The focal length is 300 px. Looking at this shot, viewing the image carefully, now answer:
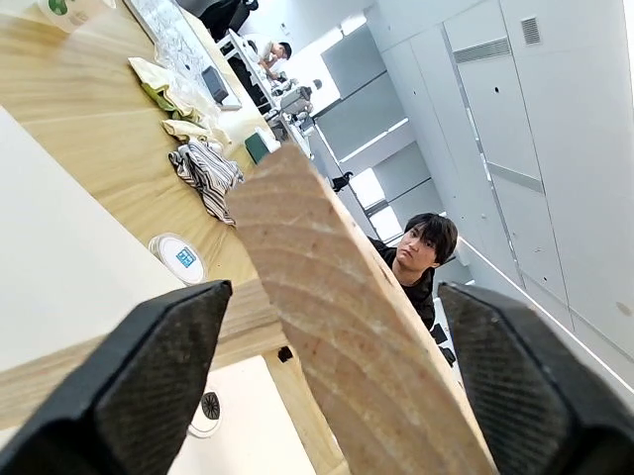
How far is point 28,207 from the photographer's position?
0.249m

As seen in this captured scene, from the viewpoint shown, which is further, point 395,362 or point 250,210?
point 250,210

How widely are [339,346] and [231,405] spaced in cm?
32.0

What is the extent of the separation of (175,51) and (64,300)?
2.650ft

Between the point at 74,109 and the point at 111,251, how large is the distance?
22.7 centimetres

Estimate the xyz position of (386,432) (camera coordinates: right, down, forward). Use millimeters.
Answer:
(14, 40, 70)

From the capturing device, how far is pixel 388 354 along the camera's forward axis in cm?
7.4

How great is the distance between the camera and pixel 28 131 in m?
0.302

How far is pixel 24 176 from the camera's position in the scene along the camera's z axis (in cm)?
25.7

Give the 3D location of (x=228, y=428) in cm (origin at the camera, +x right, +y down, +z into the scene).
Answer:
(-10.5, 18.1, 32.2)

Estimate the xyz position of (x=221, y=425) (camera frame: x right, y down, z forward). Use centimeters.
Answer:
(-11.1, 17.4, 31.6)

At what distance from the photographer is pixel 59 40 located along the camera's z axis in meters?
0.418

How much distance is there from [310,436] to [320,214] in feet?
1.512

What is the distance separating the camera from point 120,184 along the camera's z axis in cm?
38.8

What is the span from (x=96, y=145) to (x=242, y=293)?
1.336 ft

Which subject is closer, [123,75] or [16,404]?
[16,404]

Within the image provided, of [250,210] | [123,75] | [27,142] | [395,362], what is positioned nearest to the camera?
[395,362]

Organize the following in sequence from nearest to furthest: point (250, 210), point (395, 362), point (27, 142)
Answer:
point (395, 362)
point (250, 210)
point (27, 142)

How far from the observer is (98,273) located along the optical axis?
276 mm

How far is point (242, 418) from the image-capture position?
1.137ft

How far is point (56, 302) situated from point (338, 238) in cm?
26.2

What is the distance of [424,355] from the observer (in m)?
0.072
